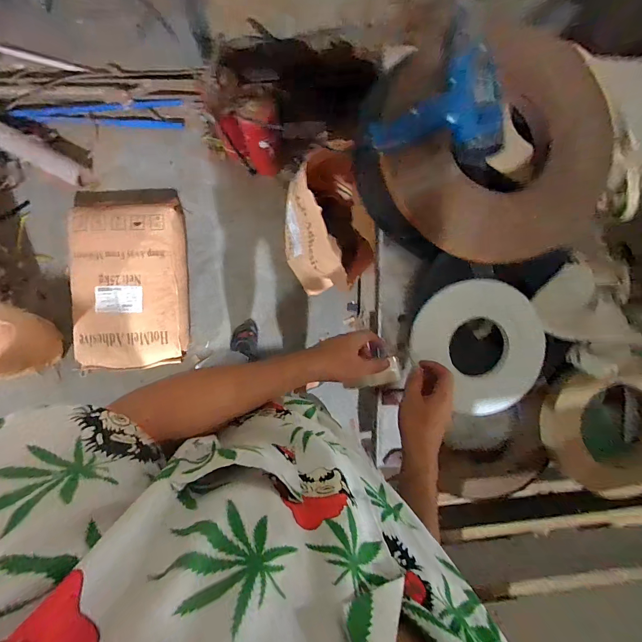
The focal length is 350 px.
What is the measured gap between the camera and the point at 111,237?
1.340 metres

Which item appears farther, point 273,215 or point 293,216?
point 273,215

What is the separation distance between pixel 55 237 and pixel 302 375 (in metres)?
1.490

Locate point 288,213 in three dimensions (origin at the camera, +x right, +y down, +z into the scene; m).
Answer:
(-0.106, -0.349, 1.147)

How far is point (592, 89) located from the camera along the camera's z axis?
646 millimetres

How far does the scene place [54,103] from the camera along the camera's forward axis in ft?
4.615

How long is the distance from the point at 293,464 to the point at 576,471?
2.022 feet

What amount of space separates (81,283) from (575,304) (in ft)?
5.161

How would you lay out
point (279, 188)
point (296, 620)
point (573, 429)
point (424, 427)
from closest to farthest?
point (296, 620)
point (424, 427)
point (573, 429)
point (279, 188)

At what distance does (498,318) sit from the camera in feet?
2.096

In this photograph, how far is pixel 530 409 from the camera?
685 mm

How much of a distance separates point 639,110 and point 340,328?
1110mm

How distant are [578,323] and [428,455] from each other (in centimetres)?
44.7

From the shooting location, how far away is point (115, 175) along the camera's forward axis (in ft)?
4.818

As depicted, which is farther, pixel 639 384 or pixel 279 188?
pixel 279 188

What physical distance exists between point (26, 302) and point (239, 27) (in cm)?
137.2

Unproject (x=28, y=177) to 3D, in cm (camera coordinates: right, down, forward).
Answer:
(-117.7, -57.8, 142.1)

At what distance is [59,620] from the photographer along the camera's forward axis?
139mm

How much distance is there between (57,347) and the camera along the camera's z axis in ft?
4.777

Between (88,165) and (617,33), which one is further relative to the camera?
(88,165)

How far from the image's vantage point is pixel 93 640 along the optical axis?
13.9 centimetres

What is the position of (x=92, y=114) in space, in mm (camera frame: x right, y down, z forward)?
(-925, -838, 1429)

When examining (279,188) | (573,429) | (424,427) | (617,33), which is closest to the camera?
(424,427)
